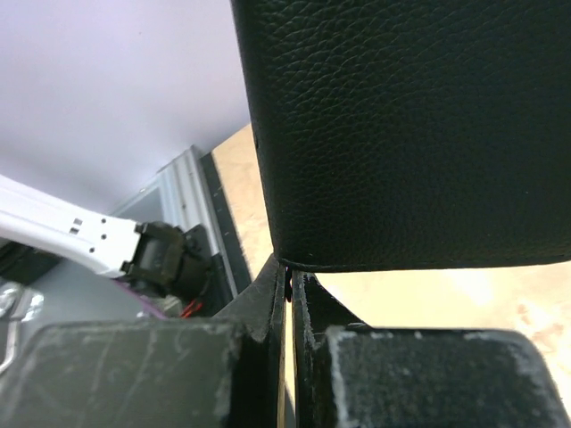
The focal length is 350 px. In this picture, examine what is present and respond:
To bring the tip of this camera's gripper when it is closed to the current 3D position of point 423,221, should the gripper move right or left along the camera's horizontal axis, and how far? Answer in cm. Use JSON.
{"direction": "right", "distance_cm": 4.0}

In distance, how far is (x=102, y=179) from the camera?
688 millimetres

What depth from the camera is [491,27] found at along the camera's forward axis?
7.9cm

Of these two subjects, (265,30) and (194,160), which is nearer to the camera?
(265,30)

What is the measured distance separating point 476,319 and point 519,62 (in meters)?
0.330

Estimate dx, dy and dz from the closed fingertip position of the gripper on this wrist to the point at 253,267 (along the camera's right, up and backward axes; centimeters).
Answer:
(-5.5, -5.2, -36.0)

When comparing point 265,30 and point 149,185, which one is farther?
point 149,185

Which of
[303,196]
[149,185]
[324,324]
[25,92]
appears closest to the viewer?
[324,324]

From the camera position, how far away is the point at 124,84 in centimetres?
56.7

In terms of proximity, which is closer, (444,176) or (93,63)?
(444,176)

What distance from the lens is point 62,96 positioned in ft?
1.799

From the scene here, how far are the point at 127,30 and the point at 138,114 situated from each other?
0.142 meters

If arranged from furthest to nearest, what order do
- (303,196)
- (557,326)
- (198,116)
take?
(198,116) → (557,326) → (303,196)

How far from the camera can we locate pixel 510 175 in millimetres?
95

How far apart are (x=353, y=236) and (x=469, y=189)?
0.035 m

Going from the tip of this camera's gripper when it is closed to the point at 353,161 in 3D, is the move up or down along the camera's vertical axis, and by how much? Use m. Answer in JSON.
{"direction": "up", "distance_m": 0.033}

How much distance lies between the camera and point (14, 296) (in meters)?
0.675

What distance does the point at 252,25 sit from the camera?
3.18 inches

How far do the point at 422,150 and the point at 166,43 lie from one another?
56.7 centimetres

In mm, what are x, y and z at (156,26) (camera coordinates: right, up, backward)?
(-204, 290, -520)

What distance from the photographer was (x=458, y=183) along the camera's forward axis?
9.7 centimetres

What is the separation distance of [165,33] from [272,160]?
54.5 cm

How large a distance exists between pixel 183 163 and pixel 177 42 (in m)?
0.227

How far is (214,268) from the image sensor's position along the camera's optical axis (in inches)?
21.02

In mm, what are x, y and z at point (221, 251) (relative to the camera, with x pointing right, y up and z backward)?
(-112, -50, -557)

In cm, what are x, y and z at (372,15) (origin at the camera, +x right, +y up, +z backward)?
(1.8, 4.6, -7.9)

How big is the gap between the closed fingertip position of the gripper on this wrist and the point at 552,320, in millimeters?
308
